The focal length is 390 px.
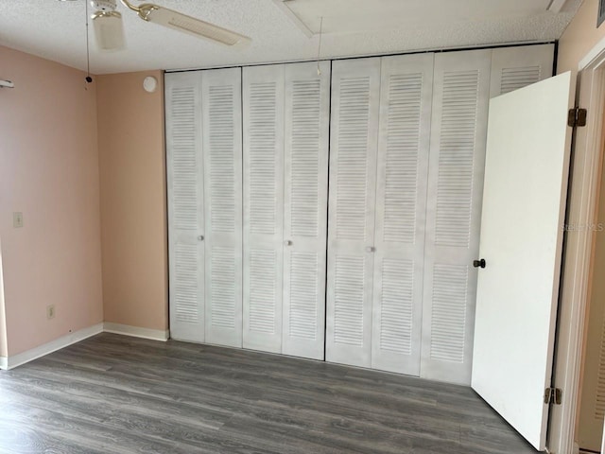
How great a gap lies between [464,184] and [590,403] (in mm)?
1497

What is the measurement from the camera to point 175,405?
2619 mm

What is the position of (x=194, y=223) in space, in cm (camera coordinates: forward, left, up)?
(354, 99, 3)

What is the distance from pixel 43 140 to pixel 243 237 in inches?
72.4

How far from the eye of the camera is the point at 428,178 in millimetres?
2869

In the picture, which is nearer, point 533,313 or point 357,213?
point 533,313

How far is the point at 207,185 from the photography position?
3.46 meters

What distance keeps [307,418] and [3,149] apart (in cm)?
296

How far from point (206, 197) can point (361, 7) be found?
2018mm

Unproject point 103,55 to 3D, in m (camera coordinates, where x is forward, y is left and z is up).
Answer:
(3.03, 1.55, 1.34)

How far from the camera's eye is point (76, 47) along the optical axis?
2.88 m

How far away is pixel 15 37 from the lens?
106 inches

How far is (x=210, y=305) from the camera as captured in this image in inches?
140

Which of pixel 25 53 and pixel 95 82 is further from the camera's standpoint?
pixel 95 82

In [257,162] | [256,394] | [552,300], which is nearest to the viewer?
[552,300]

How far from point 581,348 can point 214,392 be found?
230 centimetres

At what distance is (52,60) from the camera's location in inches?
127

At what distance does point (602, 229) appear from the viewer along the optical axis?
2.05 meters

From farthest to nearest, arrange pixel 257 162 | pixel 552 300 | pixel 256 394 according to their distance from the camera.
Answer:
pixel 257 162
pixel 256 394
pixel 552 300

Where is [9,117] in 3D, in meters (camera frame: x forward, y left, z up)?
(2.97, 2.24, 0.84)

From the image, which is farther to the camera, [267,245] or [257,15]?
[267,245]

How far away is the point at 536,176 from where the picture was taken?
2.20 m

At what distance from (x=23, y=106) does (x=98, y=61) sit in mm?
684
